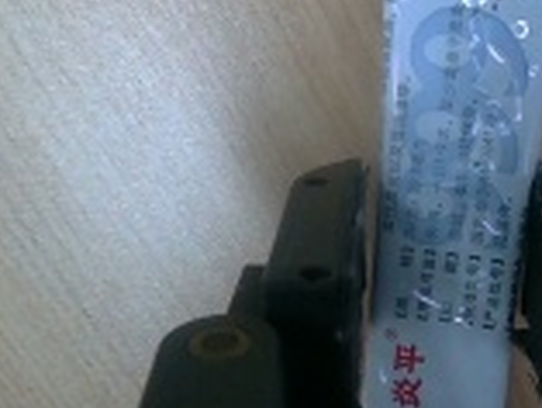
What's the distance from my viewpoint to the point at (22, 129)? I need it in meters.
0.115 meters
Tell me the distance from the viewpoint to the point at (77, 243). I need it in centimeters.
12.0 centimeters
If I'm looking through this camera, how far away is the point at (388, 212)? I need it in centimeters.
8.8 centimeters
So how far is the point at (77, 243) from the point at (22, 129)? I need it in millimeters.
19 millimeters
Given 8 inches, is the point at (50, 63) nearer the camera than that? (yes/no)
yes
